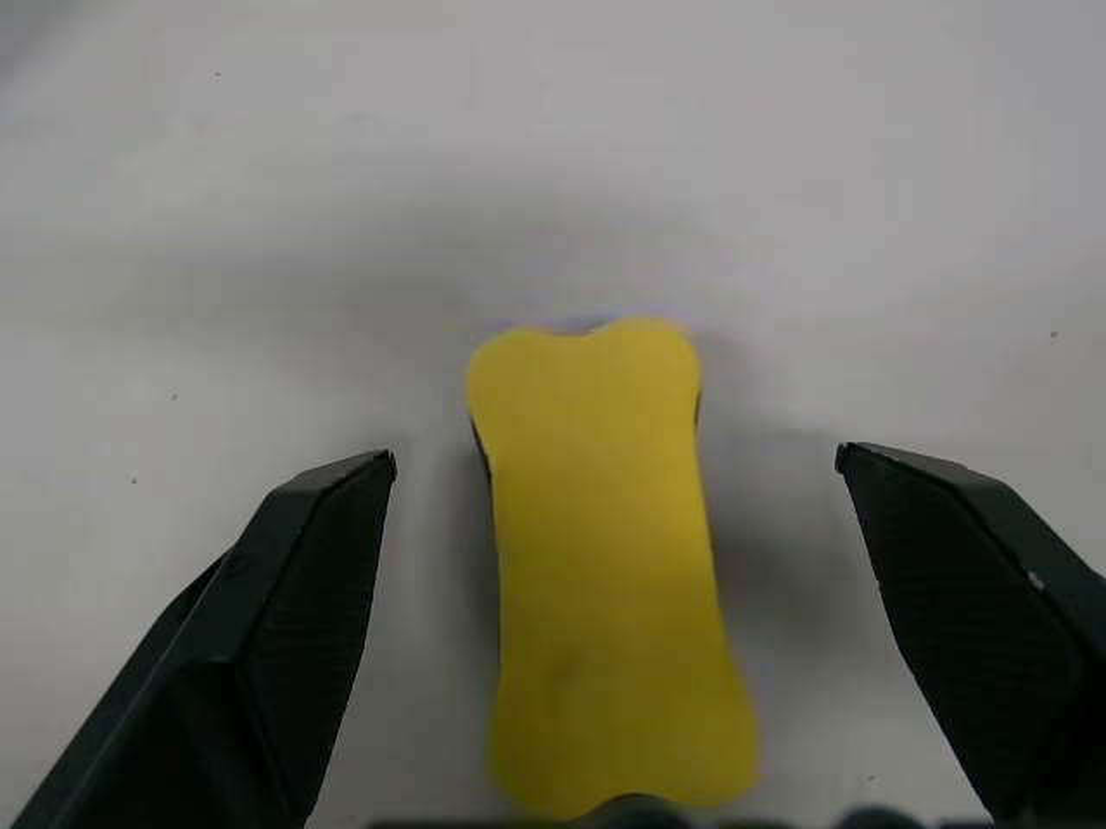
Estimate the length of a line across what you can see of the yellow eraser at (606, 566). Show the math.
True size ≈ 3.0 cm
Edges: (499, 576), (711, 558)
Size in pixels = √((711 − 499)² + (576 − 558)²) = 213 px
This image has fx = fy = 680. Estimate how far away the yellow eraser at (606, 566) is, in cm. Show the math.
Depth = focal length × true size / size in pixels = 680 × 3.0 / 213 = 9.6 cm
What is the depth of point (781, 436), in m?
0.125
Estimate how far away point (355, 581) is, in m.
0.085
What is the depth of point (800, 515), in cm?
11.8
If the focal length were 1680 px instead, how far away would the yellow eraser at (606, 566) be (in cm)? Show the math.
Depth = focal length × true size / size in pixels = 1680 × 3.0 / 213 = 23.7 cm
